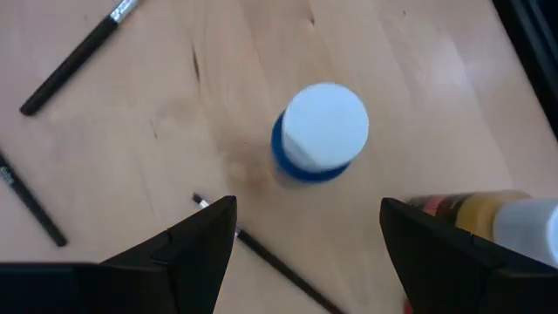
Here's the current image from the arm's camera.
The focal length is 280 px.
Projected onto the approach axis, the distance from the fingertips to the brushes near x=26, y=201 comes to 5.1 cm.
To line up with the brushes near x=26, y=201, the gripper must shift left.
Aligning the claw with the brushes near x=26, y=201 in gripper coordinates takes 16.2 cm left and 2.5 cm down.
